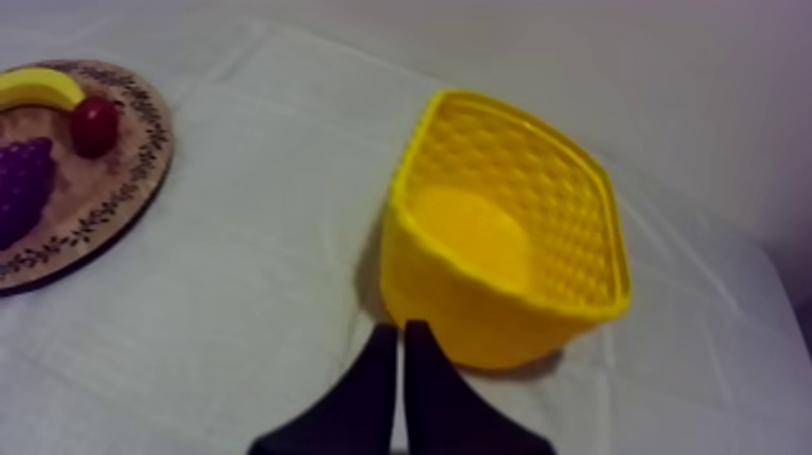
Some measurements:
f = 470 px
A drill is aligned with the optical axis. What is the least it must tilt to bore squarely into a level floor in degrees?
46°
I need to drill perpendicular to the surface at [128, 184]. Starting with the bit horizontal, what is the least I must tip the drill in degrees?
84°
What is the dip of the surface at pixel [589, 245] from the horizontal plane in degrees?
79°
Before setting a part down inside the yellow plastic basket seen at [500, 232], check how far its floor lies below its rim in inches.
4.2 inches
